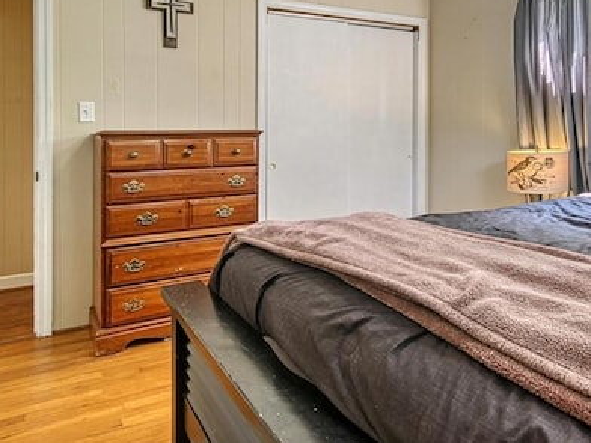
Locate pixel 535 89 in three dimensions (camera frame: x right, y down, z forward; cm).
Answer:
(141, -77, 321)

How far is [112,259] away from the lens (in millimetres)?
3022

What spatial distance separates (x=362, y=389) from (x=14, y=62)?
4.45 metres

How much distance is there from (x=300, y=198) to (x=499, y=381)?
11.2ft

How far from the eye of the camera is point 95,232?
3.31m

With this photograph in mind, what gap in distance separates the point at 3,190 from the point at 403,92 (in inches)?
123

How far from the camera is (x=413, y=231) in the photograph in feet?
4.83

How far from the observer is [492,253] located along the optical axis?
1167mm

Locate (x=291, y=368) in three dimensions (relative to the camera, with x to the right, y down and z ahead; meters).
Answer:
(-0.01, 0.29, 1.12)

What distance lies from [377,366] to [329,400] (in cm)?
19

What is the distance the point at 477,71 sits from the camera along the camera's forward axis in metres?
3.88

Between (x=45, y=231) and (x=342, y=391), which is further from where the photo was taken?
(x=45, y=231)

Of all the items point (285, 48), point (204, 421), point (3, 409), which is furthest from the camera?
point (285, 48)

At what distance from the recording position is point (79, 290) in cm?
346

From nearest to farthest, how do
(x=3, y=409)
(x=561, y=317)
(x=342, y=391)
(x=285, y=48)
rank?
(x=561, y=317) < (x=342, y=391) < (x=3, y=409) < (x=285, y=48)

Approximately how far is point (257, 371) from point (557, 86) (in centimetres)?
268

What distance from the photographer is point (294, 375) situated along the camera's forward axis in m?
1.12

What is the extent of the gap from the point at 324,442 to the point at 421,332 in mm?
231

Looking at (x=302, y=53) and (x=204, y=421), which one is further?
(x=302, y=53)

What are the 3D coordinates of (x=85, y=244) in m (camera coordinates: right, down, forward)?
(-1.23, 0.14, 3.47)

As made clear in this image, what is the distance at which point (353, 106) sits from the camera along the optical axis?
419cm

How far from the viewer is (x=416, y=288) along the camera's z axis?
0.91 m

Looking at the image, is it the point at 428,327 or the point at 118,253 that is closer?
the point at 428,327
